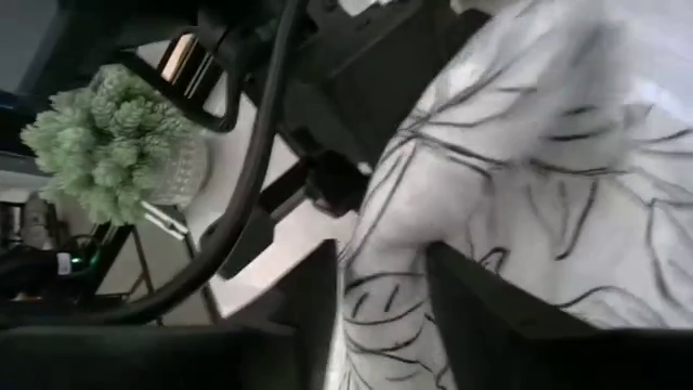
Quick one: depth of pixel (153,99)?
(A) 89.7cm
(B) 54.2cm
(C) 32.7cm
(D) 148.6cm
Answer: (C)
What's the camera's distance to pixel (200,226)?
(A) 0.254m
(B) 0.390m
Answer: (B)
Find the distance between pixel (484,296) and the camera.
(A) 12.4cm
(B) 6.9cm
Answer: (B)
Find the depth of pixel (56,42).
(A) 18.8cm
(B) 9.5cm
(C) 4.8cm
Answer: (B)
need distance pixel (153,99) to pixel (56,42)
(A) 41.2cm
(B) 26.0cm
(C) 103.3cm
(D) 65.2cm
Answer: (B)
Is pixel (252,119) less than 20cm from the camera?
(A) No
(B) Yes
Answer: (A)
